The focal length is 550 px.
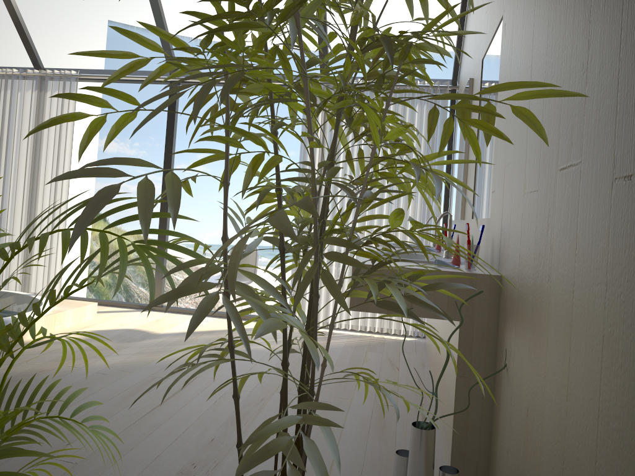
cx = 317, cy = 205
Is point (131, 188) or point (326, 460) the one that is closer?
point (326, 460)

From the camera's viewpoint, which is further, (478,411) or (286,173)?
(286,173)

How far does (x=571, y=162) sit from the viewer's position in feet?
3.93

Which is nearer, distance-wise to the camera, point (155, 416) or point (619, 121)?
point (619, 121)

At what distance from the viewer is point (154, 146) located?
14474 mm

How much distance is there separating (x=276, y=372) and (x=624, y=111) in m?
2.70

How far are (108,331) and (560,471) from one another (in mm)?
3501

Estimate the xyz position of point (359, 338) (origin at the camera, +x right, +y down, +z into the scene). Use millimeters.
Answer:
(332, 1056, 4357)

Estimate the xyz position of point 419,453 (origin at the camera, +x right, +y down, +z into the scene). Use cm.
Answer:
(32, 78, 173)

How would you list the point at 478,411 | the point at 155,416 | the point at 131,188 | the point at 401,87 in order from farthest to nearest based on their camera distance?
the point at 131,188 → the point at 401,87 → the point at 155,416 → the point at 478,411

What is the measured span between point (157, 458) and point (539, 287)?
59.5 inches

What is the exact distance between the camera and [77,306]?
4.19 metres

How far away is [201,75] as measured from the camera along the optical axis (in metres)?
0.72

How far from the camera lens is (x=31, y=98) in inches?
197

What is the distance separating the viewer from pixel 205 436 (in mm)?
2268

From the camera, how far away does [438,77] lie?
14.5m

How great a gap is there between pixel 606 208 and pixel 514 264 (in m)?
0.80

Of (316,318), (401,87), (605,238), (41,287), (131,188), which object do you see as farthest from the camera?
(131,188)

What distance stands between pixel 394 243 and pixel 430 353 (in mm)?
821

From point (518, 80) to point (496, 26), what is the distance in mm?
748

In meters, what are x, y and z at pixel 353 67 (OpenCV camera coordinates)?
(0.08, -0.30, 1.19)

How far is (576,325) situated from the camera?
3.58 ft

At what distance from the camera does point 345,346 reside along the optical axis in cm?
403
